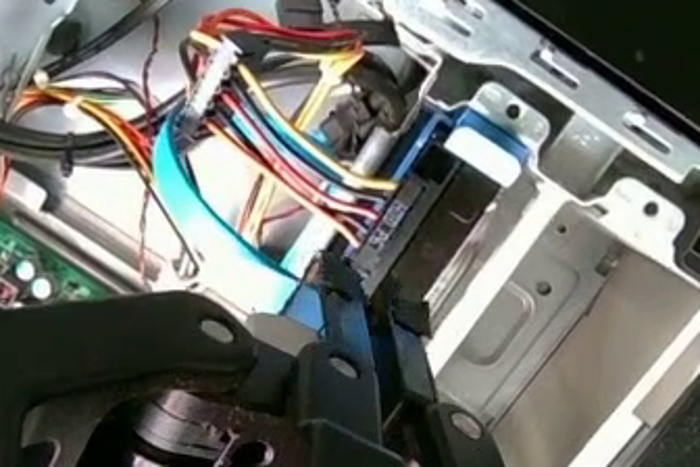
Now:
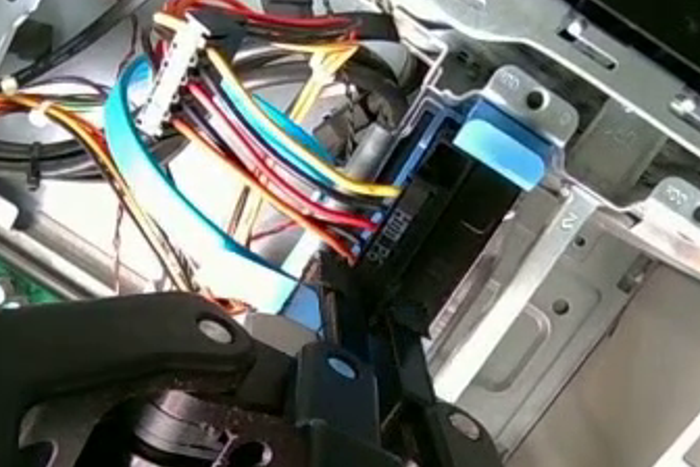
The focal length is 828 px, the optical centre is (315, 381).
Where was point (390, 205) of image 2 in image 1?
[389, 197]
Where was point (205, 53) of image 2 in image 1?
[236, 67]
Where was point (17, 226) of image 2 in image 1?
[45, 208]
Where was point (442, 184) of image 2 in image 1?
[434, 180]
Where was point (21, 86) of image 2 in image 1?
[52, 79]
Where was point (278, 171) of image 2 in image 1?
[290, 163]
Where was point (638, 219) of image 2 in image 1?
[605, 211]
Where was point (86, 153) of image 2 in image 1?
[115, 143]
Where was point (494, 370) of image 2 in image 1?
[480, 342]
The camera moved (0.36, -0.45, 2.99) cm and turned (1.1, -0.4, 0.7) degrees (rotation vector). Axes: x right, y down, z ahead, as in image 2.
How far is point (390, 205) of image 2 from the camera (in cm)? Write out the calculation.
In image 1: (389, 197)
Lens distortion: small
With the camera's turn undone = (389, 197) rotated by (-1.1, 0.4, -0.7) degrees = (392, 213)
Shift in y = 213 − 205 = 8 px, too small to triangulate
Depth ≈ 16.0 cm
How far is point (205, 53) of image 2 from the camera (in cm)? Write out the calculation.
In image 1: (236, 67)
Lens distortion: small
With the camera's turn undone = (236, 67) rotated by (-1.1, 0.4, -0.7) degrees = (239, 86)
Shift in x = 239 − 205 = 34 px
Pixels from centre = 239 − 315 = -76 px
Depth = (focal length × move right − pixels from centre × move ahead) ÷ shift = (828 × 0.36 − (-76) × 2.99) ÷ 34 = (298.08 − (-227.24)) ÷ 34 = 525.32 ÷ 34 = 15.5 cm
